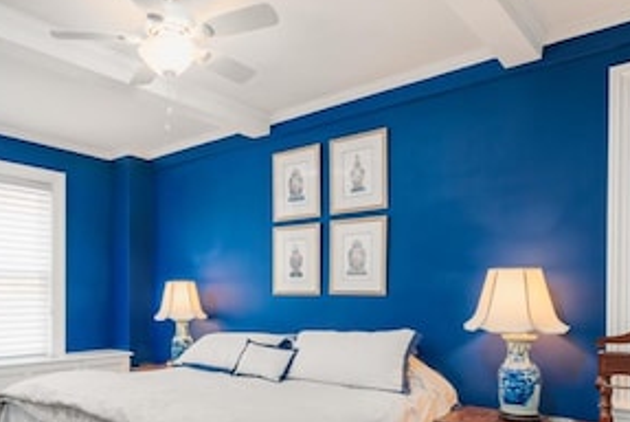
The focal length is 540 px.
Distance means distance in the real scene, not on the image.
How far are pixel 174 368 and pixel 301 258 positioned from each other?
129 centimetres

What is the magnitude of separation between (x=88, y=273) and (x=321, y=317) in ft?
7.87

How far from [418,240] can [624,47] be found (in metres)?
1.42

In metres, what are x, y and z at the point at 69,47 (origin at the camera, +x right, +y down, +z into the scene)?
(-1.34, -0.86, 2.85)

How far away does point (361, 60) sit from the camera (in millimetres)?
3580

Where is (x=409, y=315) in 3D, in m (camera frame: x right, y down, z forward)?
(0.59, 0.72, 3.68)

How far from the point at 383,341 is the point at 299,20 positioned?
1888 millimetres

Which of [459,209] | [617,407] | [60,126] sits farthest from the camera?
[60,126]

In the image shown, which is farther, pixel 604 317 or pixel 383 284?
pixel 383 284

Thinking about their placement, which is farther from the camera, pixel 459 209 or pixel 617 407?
pixel 459 209

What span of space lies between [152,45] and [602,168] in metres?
2.37

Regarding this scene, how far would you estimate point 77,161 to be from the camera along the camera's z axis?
491 cm

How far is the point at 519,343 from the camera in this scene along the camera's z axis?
2984 mm

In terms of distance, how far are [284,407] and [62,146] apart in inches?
139

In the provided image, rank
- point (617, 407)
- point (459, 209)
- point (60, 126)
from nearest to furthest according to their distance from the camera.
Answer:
1. point (617, 407)
2. point (459, 209)
3. point (60, 126)

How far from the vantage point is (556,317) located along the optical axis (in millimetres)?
3043

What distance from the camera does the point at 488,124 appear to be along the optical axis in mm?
3561

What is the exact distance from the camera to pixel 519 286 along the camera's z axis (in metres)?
2.97

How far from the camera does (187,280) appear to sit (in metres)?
4.85

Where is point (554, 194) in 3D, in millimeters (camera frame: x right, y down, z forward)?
(1258, -45, 3295)

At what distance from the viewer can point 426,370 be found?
11.2 ft

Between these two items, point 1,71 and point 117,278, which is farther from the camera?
point 117,278

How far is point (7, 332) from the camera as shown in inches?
164
